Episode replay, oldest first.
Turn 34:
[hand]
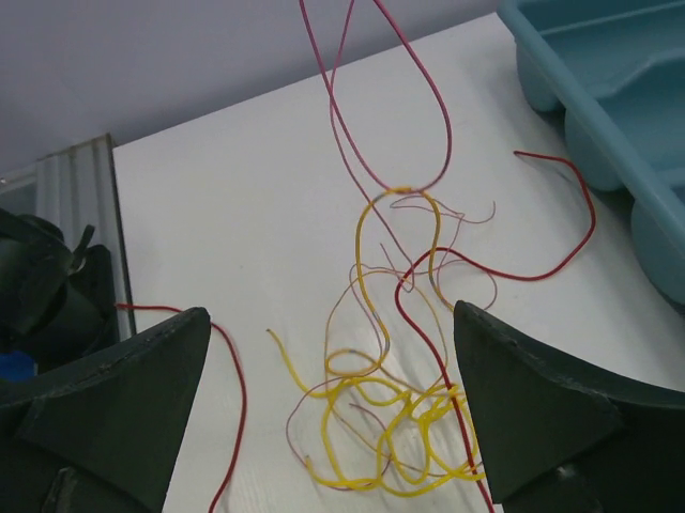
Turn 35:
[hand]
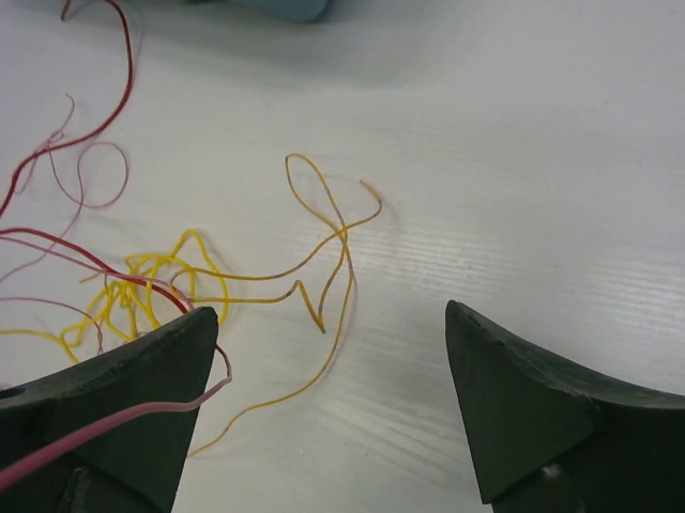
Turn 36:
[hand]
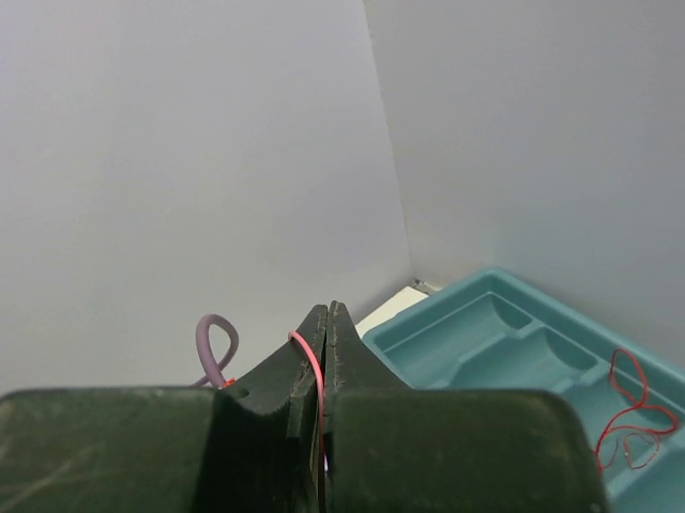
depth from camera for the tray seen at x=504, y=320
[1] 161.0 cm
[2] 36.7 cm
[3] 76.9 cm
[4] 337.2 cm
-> [3]
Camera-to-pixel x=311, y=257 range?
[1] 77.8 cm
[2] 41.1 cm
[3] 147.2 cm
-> [1]
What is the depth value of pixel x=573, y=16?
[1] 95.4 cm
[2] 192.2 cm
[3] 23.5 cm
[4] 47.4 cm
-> [4]
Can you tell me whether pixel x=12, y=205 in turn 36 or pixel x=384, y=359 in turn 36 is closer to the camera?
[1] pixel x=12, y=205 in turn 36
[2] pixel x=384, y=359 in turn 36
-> [1]
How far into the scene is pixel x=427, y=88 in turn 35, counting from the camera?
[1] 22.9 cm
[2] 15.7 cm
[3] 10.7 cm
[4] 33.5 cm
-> [1]
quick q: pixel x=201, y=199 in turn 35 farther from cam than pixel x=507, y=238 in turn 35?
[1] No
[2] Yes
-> [2]
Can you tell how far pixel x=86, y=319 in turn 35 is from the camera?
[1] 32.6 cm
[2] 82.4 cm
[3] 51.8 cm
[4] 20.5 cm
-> [1]
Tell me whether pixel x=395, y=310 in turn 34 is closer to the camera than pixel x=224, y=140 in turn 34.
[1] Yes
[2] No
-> [1]
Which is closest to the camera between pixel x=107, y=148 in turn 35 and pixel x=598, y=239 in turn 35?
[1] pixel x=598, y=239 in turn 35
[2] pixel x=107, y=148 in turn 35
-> [1]
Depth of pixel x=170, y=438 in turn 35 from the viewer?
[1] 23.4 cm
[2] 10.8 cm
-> [2]
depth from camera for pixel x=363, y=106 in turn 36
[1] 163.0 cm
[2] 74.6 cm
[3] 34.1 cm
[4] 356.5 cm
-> [2]
